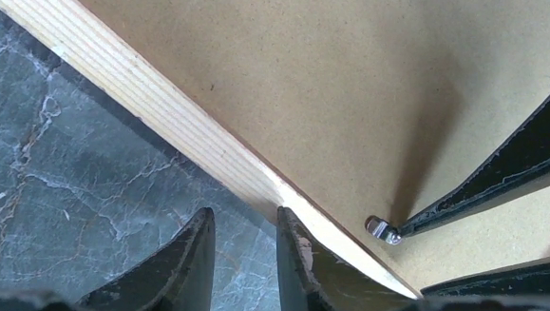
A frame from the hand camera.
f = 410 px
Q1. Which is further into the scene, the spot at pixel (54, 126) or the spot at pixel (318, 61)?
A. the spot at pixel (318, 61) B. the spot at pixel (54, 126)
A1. A.

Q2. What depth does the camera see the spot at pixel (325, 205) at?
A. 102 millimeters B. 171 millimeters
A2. B.

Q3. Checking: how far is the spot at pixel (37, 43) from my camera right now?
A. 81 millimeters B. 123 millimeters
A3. B.

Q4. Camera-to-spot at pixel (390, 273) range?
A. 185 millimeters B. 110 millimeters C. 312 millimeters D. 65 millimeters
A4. A.

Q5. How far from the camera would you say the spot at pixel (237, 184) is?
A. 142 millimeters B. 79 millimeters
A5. A.

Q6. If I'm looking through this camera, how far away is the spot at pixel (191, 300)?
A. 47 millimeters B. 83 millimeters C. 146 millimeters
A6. B.

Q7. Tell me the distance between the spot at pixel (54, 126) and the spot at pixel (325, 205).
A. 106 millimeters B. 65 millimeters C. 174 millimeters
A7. A.

